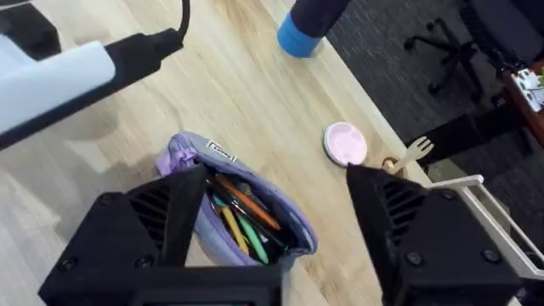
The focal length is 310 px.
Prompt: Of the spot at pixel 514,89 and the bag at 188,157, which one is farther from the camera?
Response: The spot at pixel 514,89.

